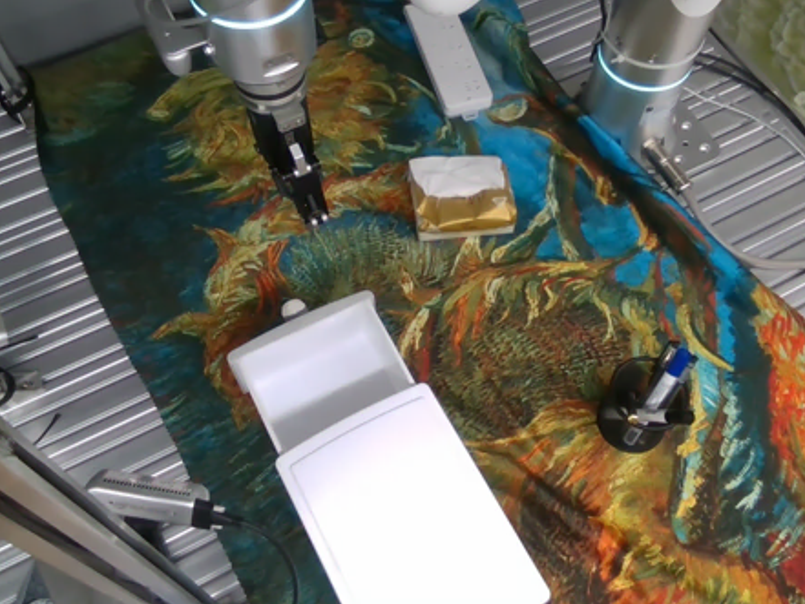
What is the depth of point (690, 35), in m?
1.001
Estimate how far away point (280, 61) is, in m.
0.723
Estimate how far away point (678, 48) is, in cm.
101.4
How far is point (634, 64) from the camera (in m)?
1.049
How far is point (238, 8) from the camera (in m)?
0.661
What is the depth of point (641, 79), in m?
1.064
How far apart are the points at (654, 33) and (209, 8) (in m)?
0.555
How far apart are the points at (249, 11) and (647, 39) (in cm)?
53.5
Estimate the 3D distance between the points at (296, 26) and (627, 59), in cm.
50.0
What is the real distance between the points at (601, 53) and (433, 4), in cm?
51.6
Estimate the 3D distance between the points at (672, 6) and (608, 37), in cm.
11.8
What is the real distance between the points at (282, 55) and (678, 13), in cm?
49.0
